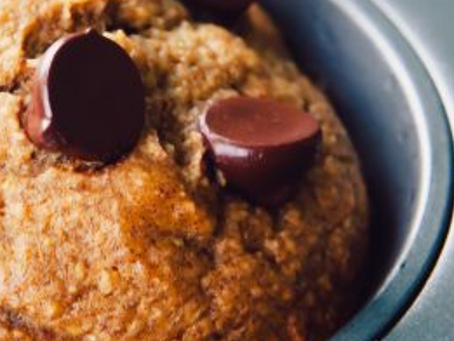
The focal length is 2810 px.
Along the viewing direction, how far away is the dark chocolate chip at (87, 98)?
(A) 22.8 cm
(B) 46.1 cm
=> A
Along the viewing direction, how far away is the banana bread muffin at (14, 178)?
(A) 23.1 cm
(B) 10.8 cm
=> A
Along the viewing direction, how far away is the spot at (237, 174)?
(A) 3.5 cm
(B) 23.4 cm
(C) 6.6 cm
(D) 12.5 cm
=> B
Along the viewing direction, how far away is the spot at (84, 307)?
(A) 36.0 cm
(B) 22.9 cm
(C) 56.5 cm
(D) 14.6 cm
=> B
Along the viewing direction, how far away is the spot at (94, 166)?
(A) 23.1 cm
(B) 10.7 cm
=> A
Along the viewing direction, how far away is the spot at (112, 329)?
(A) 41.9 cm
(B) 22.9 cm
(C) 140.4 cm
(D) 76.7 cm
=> B
